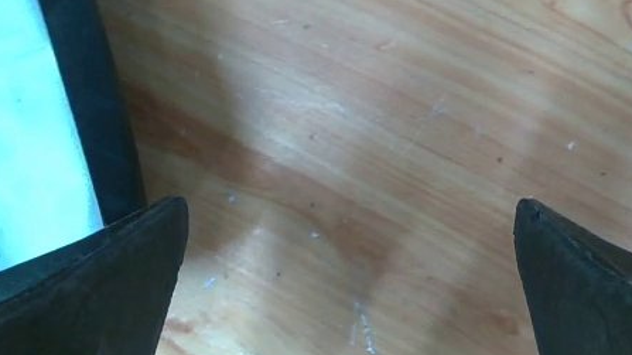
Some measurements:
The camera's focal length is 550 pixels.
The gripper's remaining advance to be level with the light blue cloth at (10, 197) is 1.2 centimeters.
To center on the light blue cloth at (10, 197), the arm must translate left.
